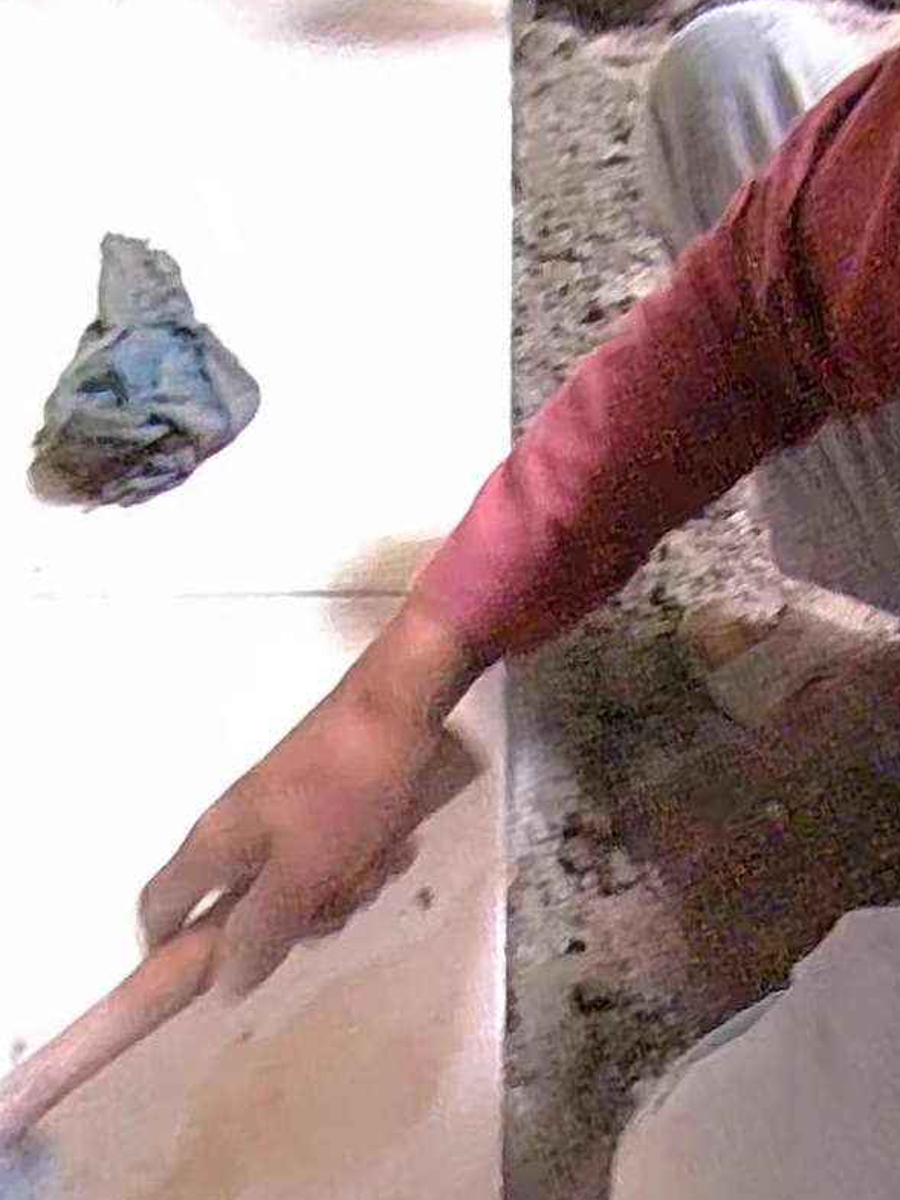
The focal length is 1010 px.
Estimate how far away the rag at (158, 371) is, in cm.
80.8
